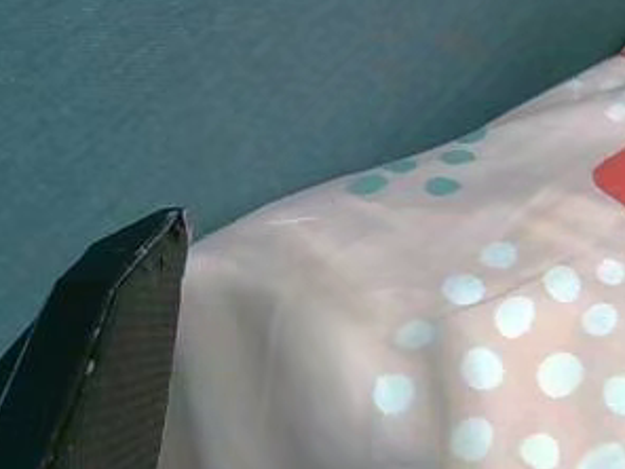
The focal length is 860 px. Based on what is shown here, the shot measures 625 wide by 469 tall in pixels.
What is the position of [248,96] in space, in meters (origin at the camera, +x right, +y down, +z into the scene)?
(-0.022, -0.048, 0.298)

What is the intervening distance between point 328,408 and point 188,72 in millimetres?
115

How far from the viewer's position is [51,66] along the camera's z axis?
0.235m

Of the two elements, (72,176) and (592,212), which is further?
(592,212)

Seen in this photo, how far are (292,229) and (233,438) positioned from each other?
7.3 centimetres

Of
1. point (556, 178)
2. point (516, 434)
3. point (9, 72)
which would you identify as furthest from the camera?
point (556, 178)

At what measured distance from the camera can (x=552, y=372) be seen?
28.1 centimetres

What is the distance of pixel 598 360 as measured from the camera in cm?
28.1

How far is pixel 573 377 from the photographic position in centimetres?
27.9

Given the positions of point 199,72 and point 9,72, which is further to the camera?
point 199,72

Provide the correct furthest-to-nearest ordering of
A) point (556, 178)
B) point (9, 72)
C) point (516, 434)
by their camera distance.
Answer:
point (556, 178)
point (516, 434)
point (9, 72)

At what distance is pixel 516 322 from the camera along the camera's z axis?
0.291 meters

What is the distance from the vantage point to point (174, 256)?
10.8 centimetres

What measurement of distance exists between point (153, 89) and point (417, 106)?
154 mm

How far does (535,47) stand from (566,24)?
0.034m

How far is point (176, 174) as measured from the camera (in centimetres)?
29.2

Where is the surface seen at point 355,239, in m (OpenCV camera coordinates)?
(0.016, 0.001, 0.309)

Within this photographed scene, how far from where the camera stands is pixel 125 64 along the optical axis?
0.253 m

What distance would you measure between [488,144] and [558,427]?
12.7 centimetres

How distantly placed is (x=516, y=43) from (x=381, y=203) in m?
0.156

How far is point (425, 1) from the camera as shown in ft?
1.150

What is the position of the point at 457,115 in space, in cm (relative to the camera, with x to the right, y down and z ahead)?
(7.1, -5.9, 41.7)
